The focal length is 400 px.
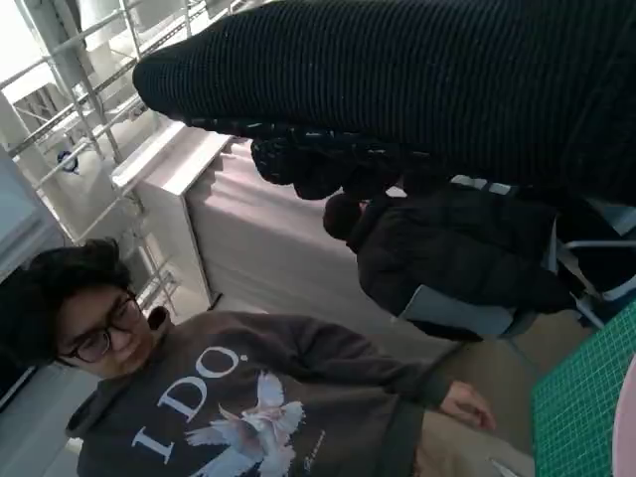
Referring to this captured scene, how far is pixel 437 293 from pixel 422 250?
0.519 ft

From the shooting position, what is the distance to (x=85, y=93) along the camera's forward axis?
2.55m

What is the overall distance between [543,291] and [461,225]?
31.5 centimetres

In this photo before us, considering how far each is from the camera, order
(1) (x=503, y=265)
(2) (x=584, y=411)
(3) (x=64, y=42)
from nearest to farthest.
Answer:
(2) (x=584, y=411)
(1) (x=503, y=265)
(3) (x=64, y=42)

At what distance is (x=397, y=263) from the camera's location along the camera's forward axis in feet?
4.61

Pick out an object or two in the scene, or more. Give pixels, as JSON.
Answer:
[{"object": "glove", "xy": [417, 89]}, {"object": "seated person", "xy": [259, 398]}]

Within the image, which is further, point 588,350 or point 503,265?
point 503,265

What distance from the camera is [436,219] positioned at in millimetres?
1368

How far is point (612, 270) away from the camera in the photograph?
1520 mm

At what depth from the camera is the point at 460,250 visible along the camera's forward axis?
1280 mm

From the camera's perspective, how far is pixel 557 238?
1.62 meters

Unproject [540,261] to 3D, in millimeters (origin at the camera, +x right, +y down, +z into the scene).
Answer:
(740, 82, 1319)

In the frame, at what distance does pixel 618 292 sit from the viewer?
1.50 meters

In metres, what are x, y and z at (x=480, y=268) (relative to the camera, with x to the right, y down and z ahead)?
(0.510, 0.099, 1.242)

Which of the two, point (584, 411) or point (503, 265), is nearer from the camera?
point (584, 411)

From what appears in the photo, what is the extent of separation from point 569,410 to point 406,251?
95.4 cm

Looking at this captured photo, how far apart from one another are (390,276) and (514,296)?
0.42 metres

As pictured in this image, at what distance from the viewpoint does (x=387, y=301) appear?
150.7cm
